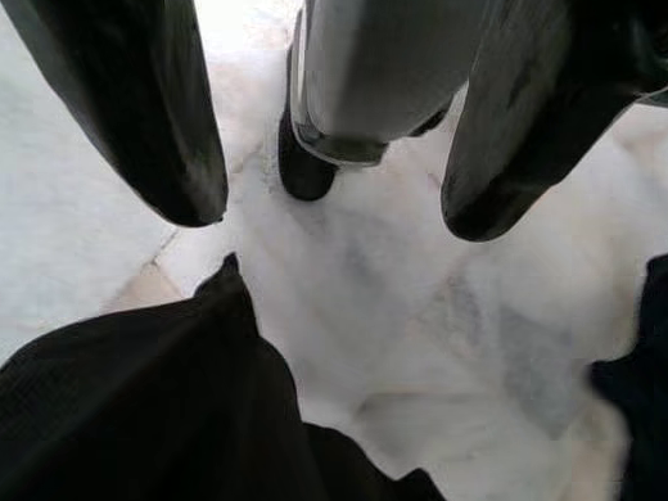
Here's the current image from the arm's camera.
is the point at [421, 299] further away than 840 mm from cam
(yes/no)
No.
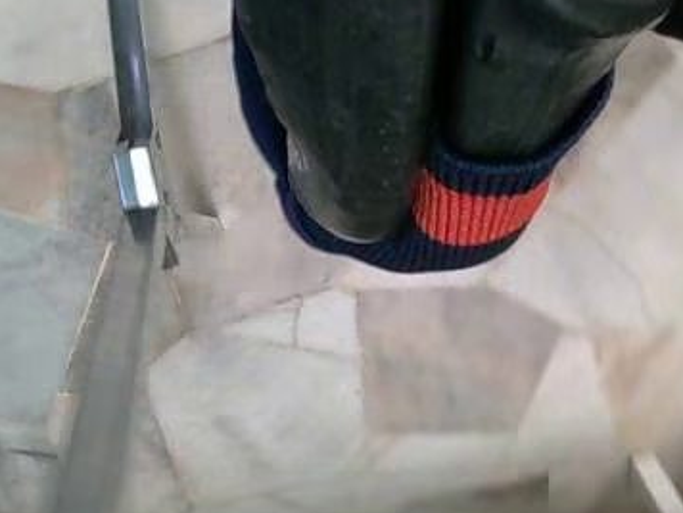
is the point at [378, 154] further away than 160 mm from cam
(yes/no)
No.
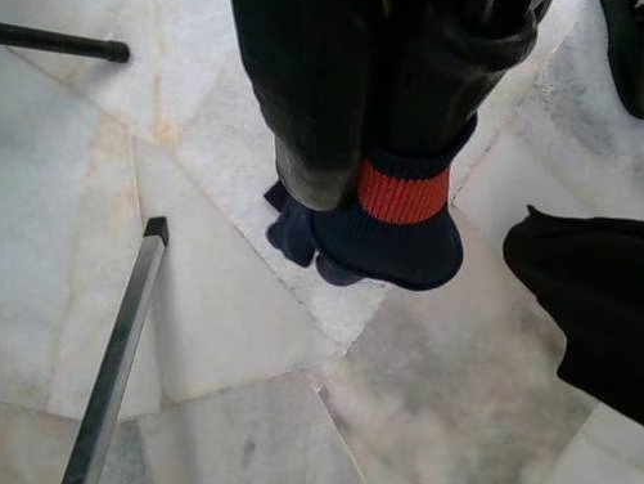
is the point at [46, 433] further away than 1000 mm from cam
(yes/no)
No.
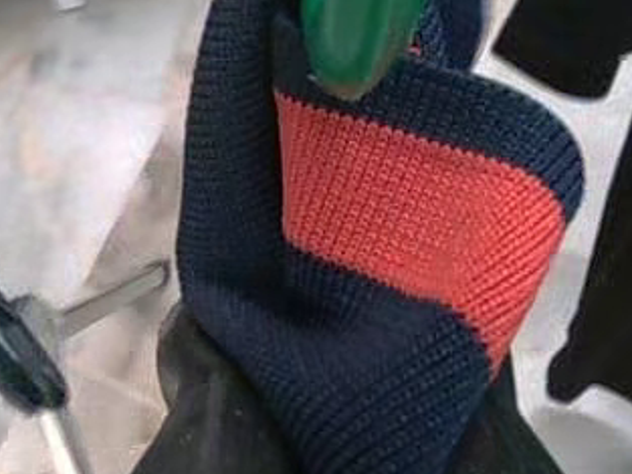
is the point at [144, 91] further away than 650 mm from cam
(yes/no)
Yes.
